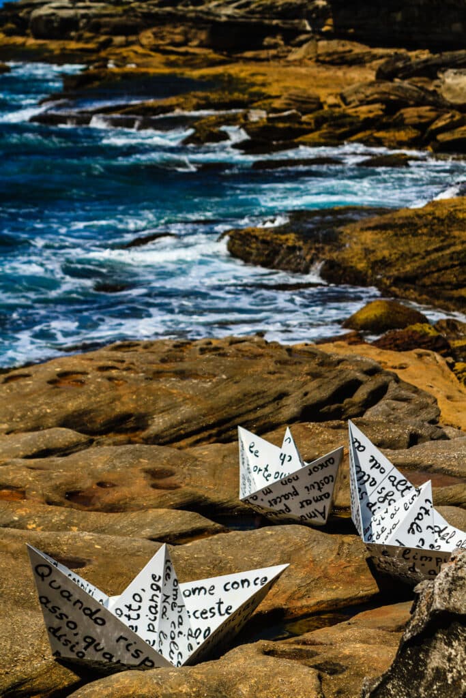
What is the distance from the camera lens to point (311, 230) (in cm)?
1934

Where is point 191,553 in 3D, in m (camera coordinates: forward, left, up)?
(6.49, 0.31, -1.51)

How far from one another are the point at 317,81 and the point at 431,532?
44102 millimetres

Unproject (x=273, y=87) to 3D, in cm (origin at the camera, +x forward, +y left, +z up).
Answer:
(4572, -214, 1365)

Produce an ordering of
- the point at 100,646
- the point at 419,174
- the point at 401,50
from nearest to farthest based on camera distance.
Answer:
the point at 100,646, the point at 419,174, the point at 401,50

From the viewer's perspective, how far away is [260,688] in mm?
4172

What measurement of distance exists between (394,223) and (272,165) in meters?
14.0

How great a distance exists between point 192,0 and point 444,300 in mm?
64917

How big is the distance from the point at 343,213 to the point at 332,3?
43.7 metres

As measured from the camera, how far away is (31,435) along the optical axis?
8.98 metres

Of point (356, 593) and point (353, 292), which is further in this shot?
point (353, 292)

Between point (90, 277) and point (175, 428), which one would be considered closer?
point (175, 428)

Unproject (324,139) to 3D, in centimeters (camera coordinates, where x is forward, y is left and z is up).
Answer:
(3512, -366, 841)

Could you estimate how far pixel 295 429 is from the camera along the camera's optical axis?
9227 millimetres

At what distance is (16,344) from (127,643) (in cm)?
1173

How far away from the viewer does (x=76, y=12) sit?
74.5m

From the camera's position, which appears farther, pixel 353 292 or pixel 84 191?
pixel 84 191

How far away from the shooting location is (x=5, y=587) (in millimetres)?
5570

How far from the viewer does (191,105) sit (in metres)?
42.4

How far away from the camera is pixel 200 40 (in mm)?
63000

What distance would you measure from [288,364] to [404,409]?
147cm

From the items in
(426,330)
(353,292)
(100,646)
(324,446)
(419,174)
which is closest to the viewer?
(100,646)

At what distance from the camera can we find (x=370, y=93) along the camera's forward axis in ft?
122
